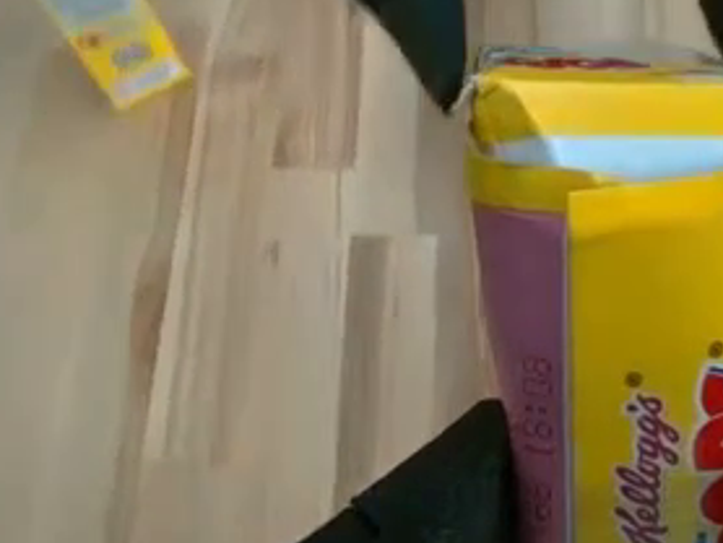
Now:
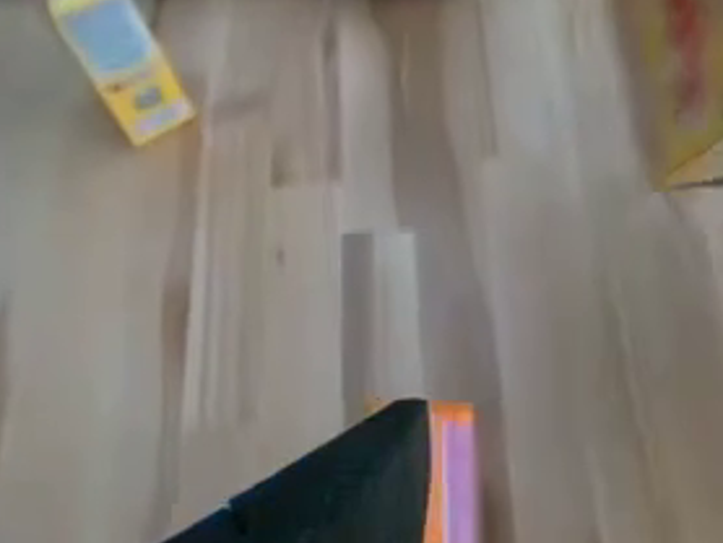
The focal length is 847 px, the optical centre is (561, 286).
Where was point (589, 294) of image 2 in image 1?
hidden
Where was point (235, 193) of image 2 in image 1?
[229, 175]
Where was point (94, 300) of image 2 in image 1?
[54, 293]
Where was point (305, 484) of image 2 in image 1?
on the gripper
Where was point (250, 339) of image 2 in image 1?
[233, 355]
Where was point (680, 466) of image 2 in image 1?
out of view
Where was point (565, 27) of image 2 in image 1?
out of view
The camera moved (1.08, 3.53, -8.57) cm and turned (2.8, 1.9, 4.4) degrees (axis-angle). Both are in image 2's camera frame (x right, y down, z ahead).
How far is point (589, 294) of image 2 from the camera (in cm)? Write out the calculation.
Match in image 1: hidden, so can't triangulate
Estimated depth ≈ 50.7 cm
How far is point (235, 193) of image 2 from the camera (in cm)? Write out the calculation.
Match in image 1: (229, 175)
Lens distortion: small
Without the rotation = (229, 175) rotated by (-2.8, -1.9, -4.4) degrees = (192, 243)
Parallax in y = 243 - 193 = 50 px
Pixels from centre = 243 - 286 = -43 px
Depth = (focal length * move down - pixels from centre * move ahead) / parallax = (847 * 3.53 - (-43) * (-8.57)) / 50 = (2989.91 - 368.51) / 50 = 2621.4 / 50 = 52.4 cm
